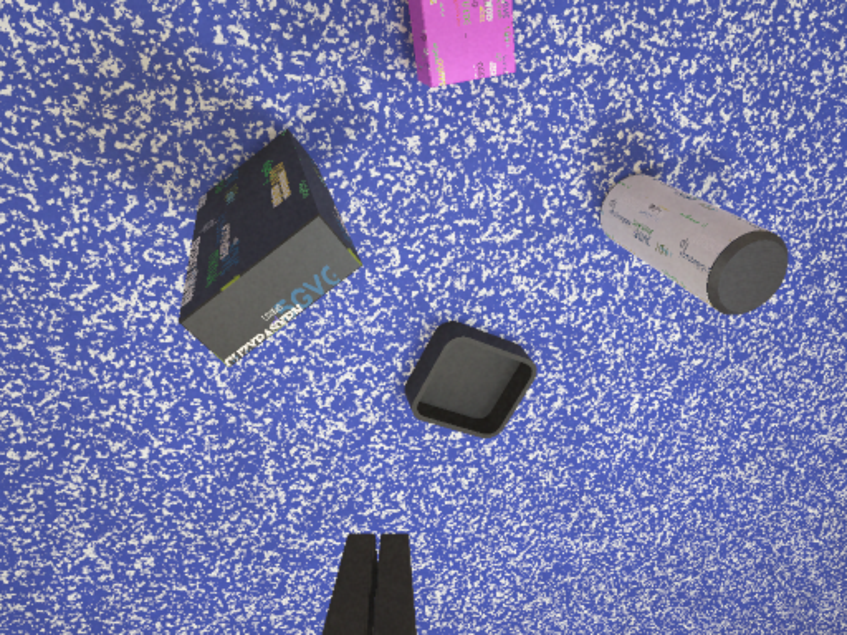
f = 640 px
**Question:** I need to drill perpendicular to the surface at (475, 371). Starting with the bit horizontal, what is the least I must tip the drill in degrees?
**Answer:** Around 90 deg

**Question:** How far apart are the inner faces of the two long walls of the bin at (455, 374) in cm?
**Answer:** Around 7cm

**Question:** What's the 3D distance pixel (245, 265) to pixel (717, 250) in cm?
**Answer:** Around 26cm

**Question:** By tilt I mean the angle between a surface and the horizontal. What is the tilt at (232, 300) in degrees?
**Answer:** Around 0 deg

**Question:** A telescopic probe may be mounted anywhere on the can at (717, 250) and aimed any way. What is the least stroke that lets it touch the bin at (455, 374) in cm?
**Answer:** Around 11cm

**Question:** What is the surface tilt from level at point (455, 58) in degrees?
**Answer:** Around 0 deg

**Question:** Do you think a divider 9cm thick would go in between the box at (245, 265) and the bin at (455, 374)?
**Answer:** Yes

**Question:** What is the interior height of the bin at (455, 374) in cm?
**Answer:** Around 2cm

